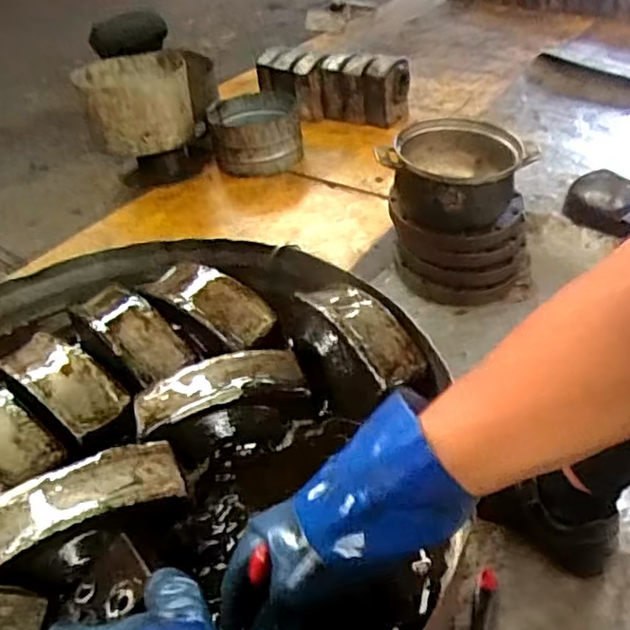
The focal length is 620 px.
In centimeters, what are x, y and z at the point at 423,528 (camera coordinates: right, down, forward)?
(7.1, 13.8, 40.6)

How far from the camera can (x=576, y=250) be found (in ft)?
4.30

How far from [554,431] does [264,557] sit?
20.3cm

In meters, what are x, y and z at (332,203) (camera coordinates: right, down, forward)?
(0.049, -0.306, 1.683)

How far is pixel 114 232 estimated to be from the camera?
5.614 ft

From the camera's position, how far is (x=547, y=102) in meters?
2.08

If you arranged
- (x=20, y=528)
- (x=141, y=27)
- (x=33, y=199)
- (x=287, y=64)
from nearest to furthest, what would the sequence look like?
(x=20, y=528) → (x=33, y=199) → (x=287, y=64) → (x=141, y=27)

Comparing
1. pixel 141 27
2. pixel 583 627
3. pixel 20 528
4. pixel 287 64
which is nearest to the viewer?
pixel 20 528

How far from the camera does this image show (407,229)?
119.2 cm

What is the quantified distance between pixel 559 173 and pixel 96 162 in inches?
54.90

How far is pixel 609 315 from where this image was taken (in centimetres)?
31.7

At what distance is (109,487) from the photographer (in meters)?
0.50

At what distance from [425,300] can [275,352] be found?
27.53 inches

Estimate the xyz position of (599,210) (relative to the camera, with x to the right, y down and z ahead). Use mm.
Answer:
(668, -246, 1409)

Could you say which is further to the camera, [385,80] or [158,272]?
[385,80]

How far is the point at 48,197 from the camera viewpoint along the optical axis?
1892mm

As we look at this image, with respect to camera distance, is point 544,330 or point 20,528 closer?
point 544,330

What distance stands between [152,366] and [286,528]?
0.26 metres

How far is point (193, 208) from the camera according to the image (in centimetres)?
180.7

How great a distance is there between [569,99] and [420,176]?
4.297 feet

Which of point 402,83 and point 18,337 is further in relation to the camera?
point 402,83

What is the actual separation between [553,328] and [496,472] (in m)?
0.10

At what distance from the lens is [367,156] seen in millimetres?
1901
